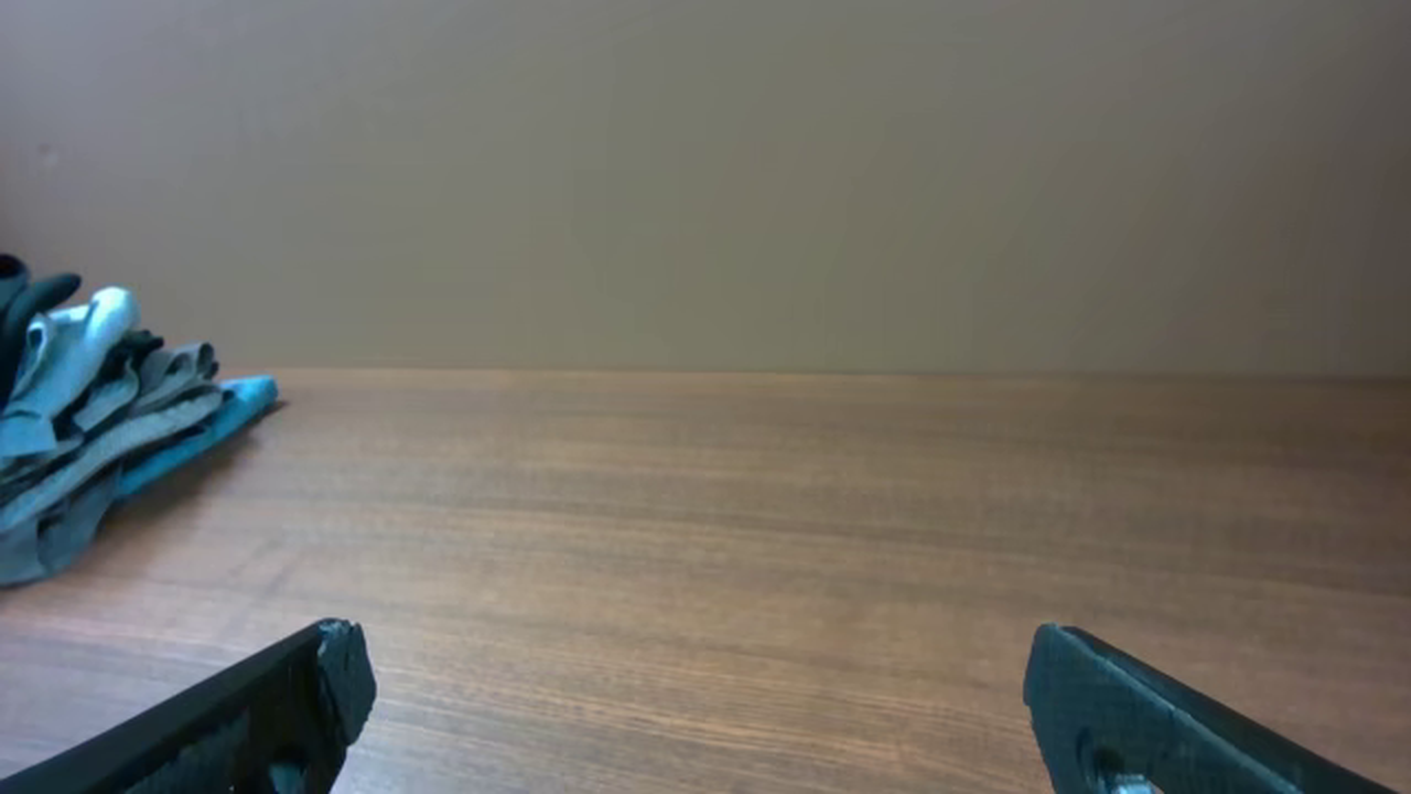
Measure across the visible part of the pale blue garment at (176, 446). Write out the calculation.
Real size ≈ 16.3 cm
Endpoints: (117, 492), (270, 377)
Apparent size = √((270 − 117)² + (492 − 377)²) = 191 px
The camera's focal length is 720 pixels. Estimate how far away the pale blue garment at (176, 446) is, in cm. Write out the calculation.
Depth = focal length × real size / apparent size = 720 × 16.3 / 191 = 61.4 cm
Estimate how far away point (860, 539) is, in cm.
41.1
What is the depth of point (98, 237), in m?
0.759
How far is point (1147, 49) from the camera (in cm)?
45.8
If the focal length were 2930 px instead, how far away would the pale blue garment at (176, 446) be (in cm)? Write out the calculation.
Depth = focal length × real size / apparent size = 2930 × 16.3 / 191 = 250.0 cm
